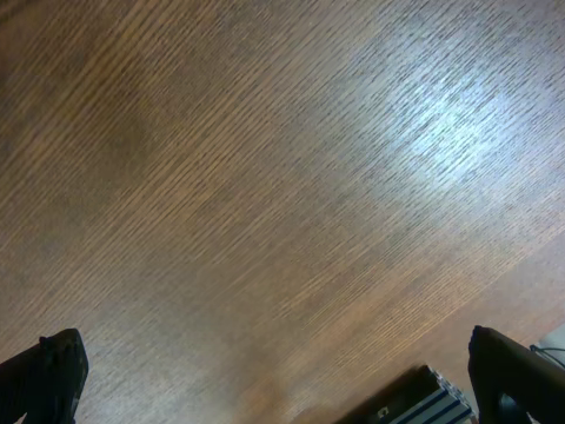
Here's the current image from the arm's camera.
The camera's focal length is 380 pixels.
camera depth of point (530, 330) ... 0.309 m
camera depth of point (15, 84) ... 0.152 m
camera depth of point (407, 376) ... 0.307 m
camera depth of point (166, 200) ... 0.191 m
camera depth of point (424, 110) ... 0.194 m
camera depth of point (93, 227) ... 0.190 m
